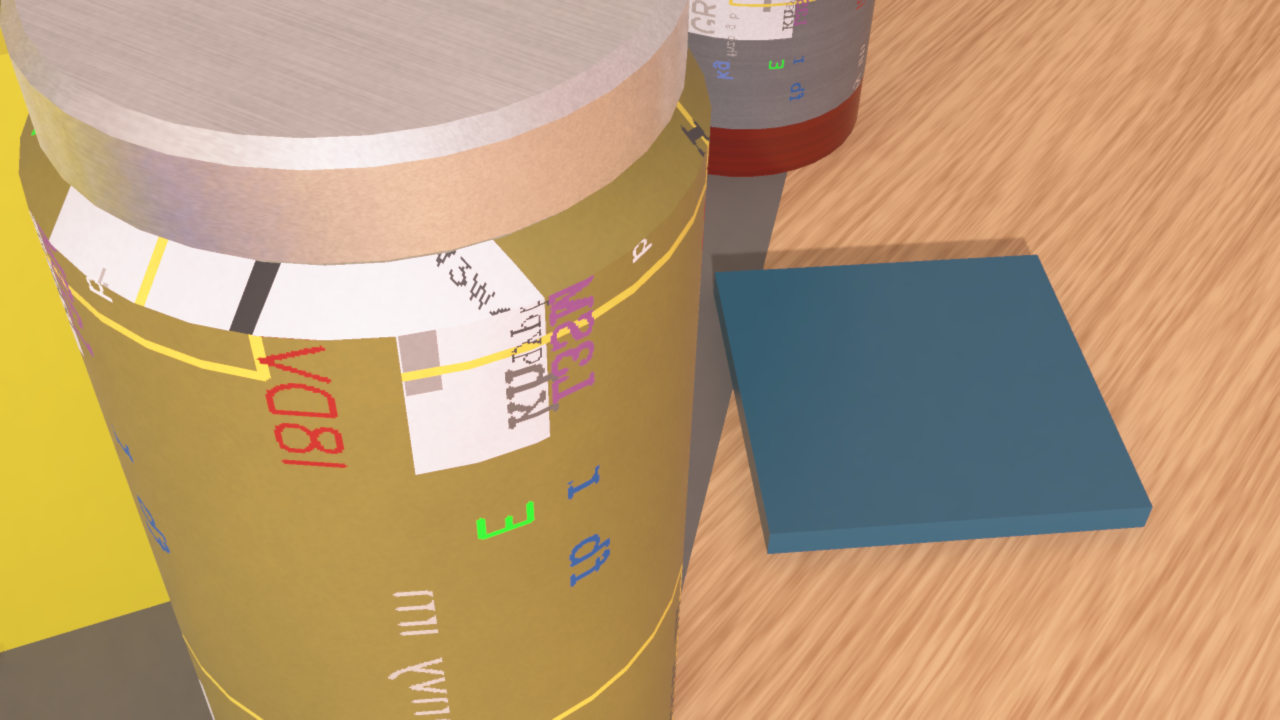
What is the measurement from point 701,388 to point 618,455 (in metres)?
0.147

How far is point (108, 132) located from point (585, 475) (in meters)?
0.065

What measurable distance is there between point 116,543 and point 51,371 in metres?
0.044

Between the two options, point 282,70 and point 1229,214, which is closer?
point 282,70

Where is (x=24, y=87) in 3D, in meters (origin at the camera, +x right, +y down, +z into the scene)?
(-0.060, -0.027, 0.140)

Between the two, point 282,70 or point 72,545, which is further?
point 72,545

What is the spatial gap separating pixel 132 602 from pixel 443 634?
4.68 inches

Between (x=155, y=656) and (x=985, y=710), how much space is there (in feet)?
0.498

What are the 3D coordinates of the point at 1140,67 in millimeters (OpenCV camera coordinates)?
(143, -83, 408)

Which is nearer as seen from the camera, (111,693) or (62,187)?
(62,187)

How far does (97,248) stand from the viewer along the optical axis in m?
0.144

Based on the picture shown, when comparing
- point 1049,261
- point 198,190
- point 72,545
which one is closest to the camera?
point 198,190

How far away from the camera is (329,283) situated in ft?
0.452

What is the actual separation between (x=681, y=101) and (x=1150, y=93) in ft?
0.914

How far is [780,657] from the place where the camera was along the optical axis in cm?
26.6

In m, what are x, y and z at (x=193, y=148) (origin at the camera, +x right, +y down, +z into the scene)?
(-0.040, -0.019, 0.128)

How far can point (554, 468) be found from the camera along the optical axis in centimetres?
16.1

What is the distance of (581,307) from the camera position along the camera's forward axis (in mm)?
147

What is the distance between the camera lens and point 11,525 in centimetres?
24.4

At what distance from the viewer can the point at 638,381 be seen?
0.164 meters

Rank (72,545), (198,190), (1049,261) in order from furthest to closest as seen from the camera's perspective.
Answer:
(1049,261)
(72,545)
(198,190)

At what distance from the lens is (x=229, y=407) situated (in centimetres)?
14.7

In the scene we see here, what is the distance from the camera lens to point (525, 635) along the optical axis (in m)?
0.180
